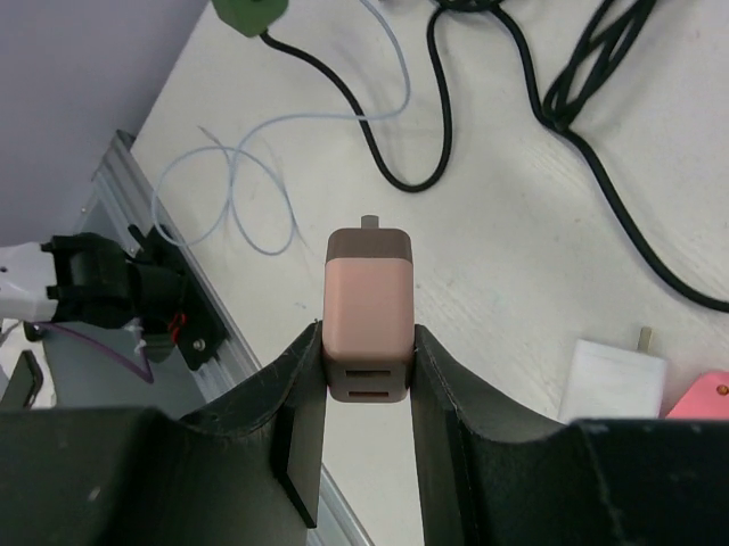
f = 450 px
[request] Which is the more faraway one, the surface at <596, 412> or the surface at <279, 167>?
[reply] the surface at <279, 167>
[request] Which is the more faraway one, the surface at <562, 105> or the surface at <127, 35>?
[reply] the surface at <127, 35>
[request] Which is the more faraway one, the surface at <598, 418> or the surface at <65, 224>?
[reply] the surface at <65, 224>
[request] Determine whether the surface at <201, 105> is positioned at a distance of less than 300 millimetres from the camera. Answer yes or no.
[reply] no
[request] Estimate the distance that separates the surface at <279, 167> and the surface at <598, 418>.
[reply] about 481 millimetres
